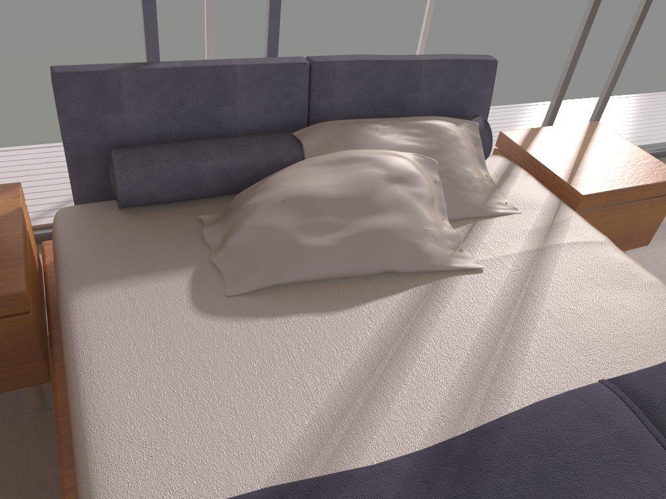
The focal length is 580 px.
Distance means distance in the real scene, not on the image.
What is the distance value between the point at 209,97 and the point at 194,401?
106 cm

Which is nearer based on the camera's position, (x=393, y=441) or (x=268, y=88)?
(x=393, y=441)

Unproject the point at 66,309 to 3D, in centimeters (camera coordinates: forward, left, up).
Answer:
(153, 71, -16)

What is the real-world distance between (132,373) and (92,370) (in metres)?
0.10

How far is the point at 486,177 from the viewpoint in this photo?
222 centimetres

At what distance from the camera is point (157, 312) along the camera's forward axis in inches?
60.7

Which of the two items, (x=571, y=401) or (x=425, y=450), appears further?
(x=571, y=401)

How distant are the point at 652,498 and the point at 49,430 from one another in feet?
5.62

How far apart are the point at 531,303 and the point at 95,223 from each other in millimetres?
1372

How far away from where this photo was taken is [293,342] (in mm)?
1515

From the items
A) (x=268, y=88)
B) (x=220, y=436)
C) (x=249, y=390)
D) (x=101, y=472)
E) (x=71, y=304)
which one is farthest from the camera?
(x=268, y=88)

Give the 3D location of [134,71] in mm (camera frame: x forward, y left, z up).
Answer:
(1812, 624, 559)

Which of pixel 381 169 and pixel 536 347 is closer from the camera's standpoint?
pixel 536 347

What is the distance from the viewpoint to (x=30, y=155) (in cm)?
296

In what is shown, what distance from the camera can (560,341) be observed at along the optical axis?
1.64 m

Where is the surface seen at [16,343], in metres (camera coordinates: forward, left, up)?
(1.64, 0.90, -0.27)

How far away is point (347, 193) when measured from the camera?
177cm

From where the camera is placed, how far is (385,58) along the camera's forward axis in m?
2.17

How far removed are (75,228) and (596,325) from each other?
63.1 inches

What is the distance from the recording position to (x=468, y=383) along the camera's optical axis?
1.48 m

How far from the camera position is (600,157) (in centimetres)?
261

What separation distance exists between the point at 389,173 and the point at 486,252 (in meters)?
0.42

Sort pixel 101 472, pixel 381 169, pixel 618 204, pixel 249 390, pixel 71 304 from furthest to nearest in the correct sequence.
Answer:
pixel 618 204, pixel 381 169, pixel 71 304, pixel 249 390, pixel 101 472
